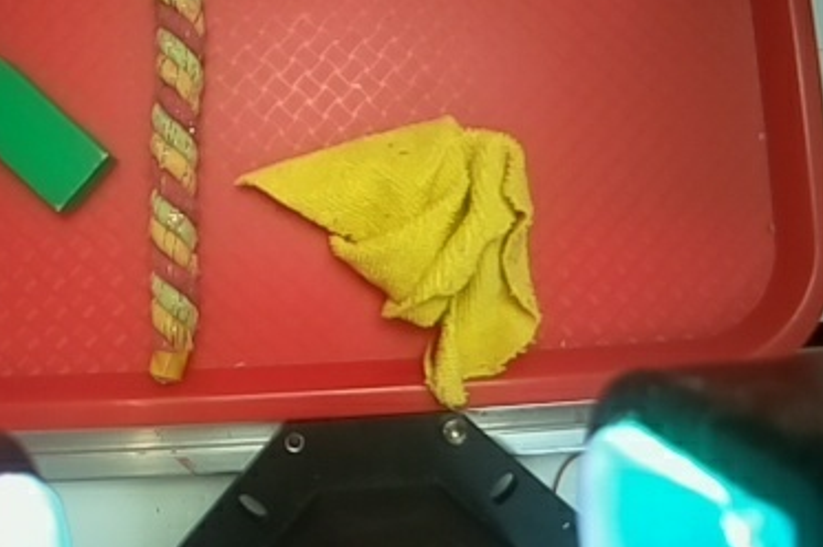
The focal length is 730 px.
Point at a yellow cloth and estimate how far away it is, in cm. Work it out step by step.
Position in the image: (420, 234)
Opposite edges: (357, 140), (534, 333)
Size in the image = √((534 - 357)² + (333 - 140)²) = 262 px
Real size ≈ 10.6 cm
Distance = focal length · real size / size in the image = 730 · 10.6 / 262 = 29.5 cm
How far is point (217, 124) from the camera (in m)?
0.307
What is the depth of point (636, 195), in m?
0.308
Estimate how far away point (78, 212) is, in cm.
30.7
